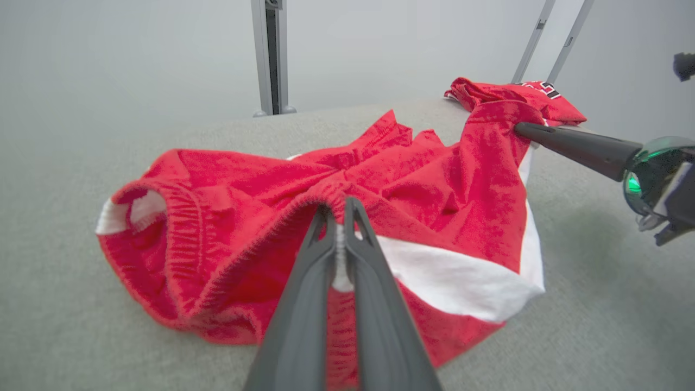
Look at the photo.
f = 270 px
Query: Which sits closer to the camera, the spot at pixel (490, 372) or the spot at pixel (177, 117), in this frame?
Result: the spot at pixel (490, 372)
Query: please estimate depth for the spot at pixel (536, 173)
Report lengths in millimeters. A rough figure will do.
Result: ~307mm
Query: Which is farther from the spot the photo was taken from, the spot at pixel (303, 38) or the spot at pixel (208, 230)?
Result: the spot at pixel (303, 38)
